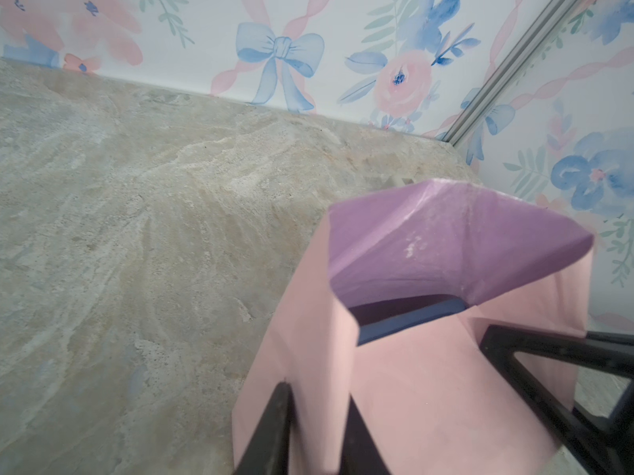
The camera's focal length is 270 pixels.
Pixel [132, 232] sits 246mm from the camera.
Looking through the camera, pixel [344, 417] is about 67mm away.
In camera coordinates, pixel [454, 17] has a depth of 501mm.
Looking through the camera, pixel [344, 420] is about 70mm away.
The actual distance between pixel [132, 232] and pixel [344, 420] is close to 256mm.
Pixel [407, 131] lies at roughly 676mm from the camera.
